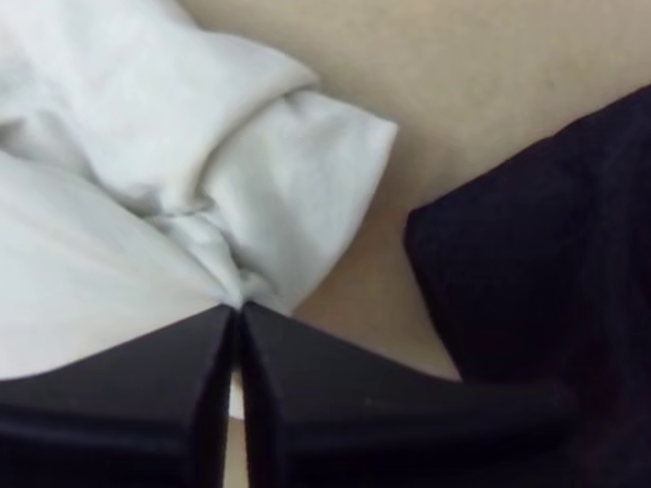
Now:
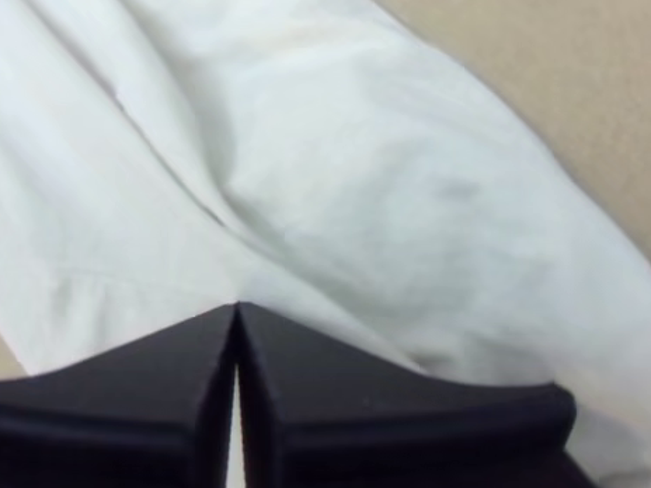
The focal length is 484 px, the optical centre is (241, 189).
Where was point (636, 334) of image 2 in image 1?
[197, 68]
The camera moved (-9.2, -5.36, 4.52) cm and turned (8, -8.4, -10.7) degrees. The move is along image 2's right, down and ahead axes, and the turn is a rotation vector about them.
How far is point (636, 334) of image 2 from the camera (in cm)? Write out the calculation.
Same point in image 1: (197, 68)
Lens distortion: too large to triangulate
Depth ≈ 9.1 cm
